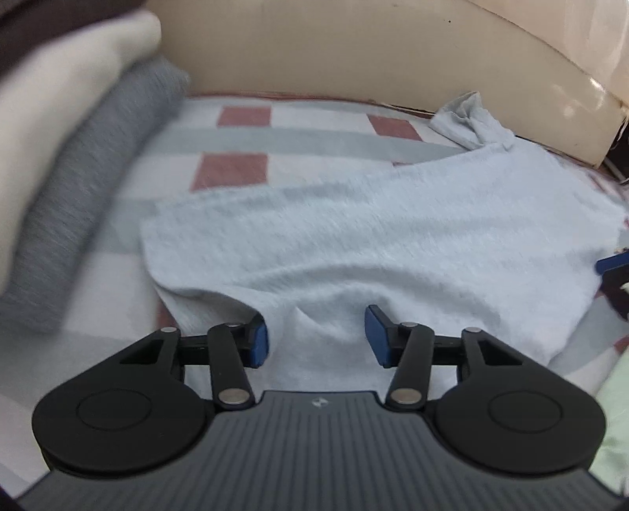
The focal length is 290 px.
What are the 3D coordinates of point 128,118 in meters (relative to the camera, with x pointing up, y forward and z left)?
(0.144, 0.231, 0.195)

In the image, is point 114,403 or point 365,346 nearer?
point 114,403

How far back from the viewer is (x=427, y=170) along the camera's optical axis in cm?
33.9

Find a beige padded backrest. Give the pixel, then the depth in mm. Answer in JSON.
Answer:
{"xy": [354, 51], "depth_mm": 380}

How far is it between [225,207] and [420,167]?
0.240 m

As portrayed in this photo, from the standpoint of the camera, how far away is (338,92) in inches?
17.37

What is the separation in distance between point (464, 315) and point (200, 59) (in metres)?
0.502

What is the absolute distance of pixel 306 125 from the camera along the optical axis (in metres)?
0.386

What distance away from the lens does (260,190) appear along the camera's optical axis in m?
0.249

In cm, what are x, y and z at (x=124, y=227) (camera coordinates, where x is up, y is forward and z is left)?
(2.7, 22.1, 17.4)

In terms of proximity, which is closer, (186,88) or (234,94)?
(186,88)

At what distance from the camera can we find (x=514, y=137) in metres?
0.489

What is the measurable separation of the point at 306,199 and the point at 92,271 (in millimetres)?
198

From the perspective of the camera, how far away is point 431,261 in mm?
236

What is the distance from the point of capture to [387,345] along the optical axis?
106 millimetres

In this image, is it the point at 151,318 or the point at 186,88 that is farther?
the point at 186,88

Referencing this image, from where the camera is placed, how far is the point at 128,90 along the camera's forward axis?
224 mm

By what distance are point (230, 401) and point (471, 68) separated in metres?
0.579
